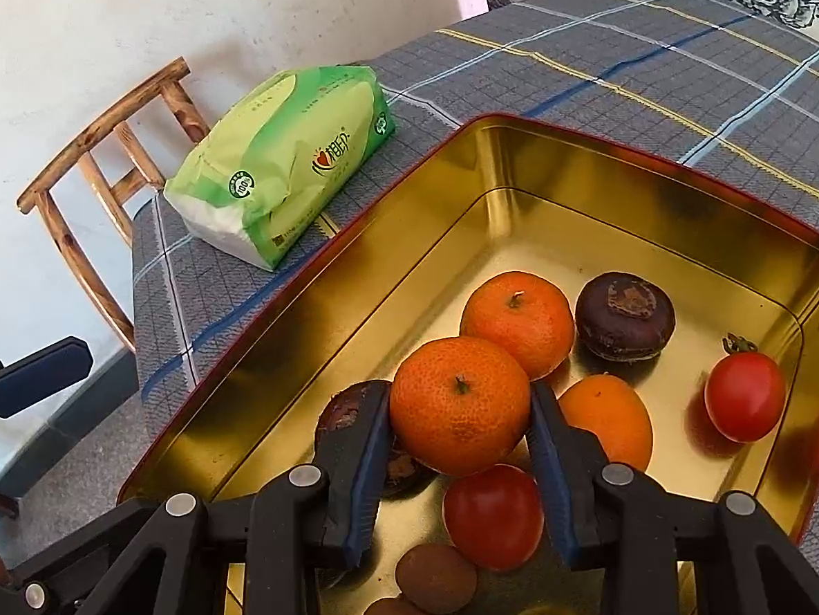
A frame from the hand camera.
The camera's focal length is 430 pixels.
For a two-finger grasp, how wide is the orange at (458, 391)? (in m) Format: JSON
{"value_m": 0.04}
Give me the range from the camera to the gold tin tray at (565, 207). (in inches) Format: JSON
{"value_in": 8}
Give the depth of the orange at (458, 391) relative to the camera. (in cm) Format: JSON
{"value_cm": 10}
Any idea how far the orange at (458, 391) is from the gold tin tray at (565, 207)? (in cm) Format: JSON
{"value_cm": 13}
